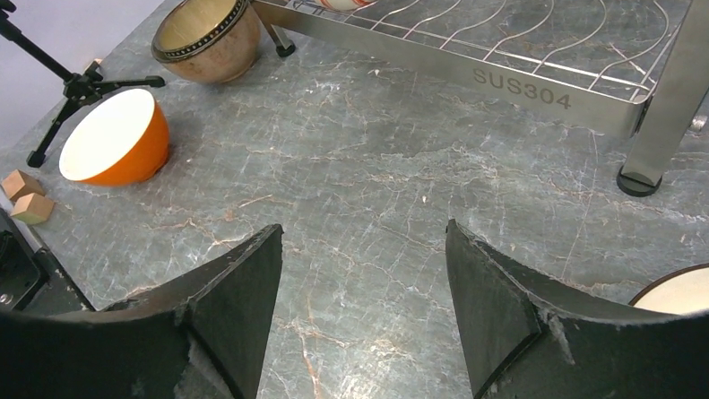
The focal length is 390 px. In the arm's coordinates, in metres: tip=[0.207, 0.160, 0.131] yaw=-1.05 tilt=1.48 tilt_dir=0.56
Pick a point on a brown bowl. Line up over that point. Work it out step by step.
Brown bowl: pixel (206, 37)
Going straight down, the gripper lands at: (429, 316)
Error right in the image ~ -0.194 m
Error up in the image ~ 0.282 m
Image right, in the arm's axes = (cos(yaw), sin(yaw)) = (cos(-1.05), sin(-1.05)) = (0.498, -0.867)
Image up, in the arm's axes = (-sin(yaw), cos(yaw)) = (0.867, 0.498)
Move = error right * image right + error up * image up = -0.194 * (0.498, -0.867) + 0.282 * (0.867, 0.498) = (0.148, 0.309) m
New position = tip + move = (0.207, 0.160) + (0.148, 0.309) = (0.355, 0.469) m
Distance to move = sqrt(0.148**2 + 0.309**2) = 0.343 m
Lined up before moving (within 0.02 m)? 0.343 >= 0.02, so no
